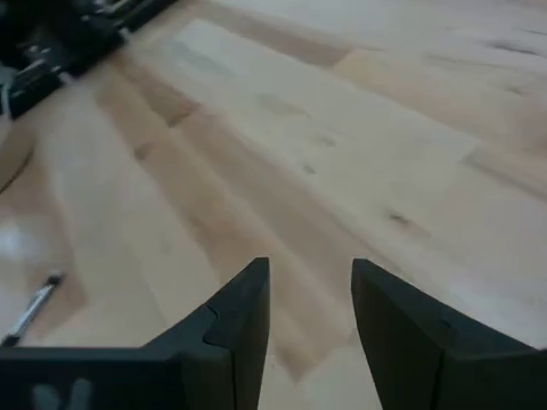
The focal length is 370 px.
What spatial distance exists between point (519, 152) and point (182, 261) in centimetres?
22.1

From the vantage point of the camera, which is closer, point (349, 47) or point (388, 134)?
point (388, 134)

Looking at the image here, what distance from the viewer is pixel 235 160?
0.982 feet

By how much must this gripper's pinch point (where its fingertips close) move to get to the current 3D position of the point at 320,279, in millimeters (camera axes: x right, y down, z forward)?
(16, 24, 102)

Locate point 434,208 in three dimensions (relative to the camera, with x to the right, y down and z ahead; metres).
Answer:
(0.092, 0.002, 0.210)

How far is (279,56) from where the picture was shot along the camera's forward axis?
0.364 meters

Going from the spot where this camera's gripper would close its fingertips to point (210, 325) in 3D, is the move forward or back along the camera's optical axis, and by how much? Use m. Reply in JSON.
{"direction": "back", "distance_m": 0.043}

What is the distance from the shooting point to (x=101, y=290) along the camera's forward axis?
0.270 meters

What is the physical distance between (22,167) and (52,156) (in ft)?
0.151

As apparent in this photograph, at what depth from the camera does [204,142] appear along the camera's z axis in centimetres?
32.9

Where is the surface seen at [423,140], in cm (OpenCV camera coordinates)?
(9.8, -4.2, 24.0)

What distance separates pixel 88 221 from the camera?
0.326 meters

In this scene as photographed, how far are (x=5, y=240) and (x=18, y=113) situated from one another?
0.849ft

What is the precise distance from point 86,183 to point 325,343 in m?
0.288

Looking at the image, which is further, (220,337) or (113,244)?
(113,244)

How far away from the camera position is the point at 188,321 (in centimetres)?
6.8

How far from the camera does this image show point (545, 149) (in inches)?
8.07

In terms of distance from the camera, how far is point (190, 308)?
233mm

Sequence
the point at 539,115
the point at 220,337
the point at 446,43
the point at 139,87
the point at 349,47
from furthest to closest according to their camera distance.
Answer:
the point at 139,87 > the point at 349,47 > the point at 446,43 > the point at 539,115 > the point at 220,337

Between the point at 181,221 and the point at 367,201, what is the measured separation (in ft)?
0.455

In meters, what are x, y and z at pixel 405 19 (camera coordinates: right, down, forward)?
(0.116, -0.163, 0.323)

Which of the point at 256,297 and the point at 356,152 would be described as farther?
the point at 356,152

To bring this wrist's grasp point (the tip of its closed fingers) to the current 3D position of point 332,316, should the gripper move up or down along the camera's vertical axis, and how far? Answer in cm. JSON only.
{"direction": "down", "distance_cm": 4.0}

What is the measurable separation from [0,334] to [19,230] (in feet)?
0.368

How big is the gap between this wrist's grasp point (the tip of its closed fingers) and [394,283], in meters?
0.028

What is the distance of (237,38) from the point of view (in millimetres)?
421

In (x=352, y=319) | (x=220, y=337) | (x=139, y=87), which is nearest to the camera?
(x=220, y=337)
